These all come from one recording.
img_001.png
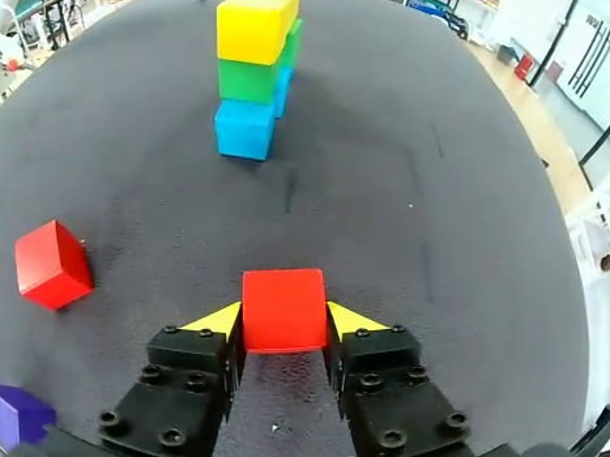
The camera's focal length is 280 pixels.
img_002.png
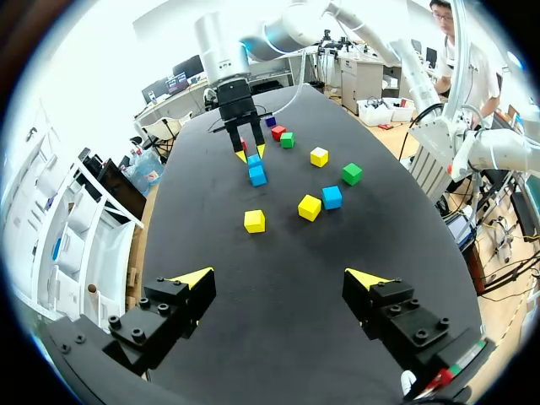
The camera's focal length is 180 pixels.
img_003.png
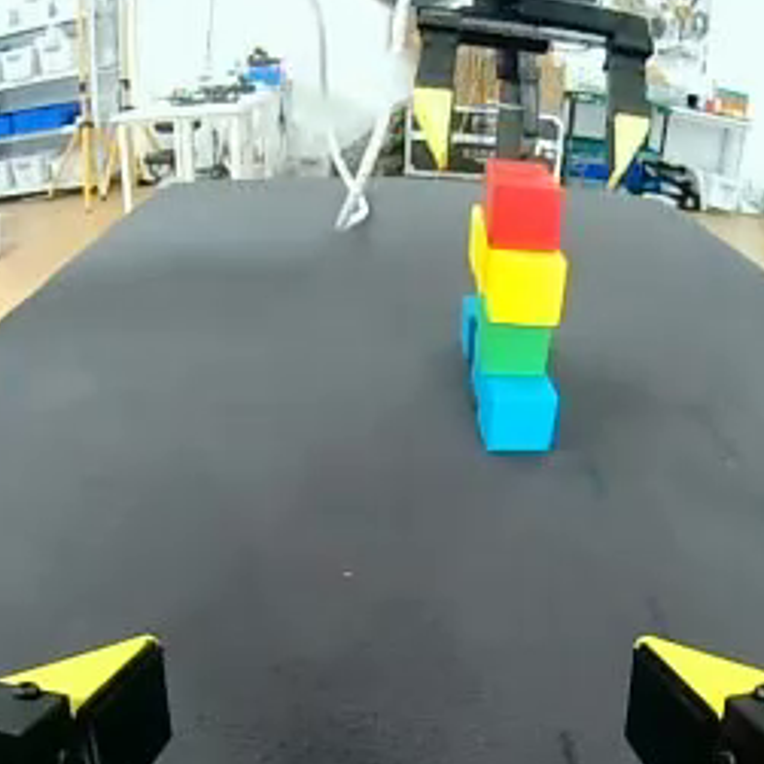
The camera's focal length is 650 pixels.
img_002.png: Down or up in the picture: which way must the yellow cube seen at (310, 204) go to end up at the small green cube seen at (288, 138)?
up
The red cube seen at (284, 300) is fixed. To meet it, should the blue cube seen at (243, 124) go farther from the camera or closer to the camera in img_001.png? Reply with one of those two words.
closer
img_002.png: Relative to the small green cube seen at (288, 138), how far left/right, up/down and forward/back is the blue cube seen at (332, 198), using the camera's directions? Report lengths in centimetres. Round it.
right 7 / down 16 / back 13
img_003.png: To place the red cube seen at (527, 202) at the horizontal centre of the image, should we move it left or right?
left
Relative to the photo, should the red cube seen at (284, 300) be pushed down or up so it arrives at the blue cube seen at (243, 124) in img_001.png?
up
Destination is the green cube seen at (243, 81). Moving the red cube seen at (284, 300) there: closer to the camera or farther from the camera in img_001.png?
farther
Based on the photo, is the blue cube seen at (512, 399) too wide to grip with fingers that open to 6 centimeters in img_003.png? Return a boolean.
false
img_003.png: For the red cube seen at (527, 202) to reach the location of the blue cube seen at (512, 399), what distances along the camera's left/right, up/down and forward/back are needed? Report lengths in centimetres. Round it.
left 0 / down 8 / forward 2
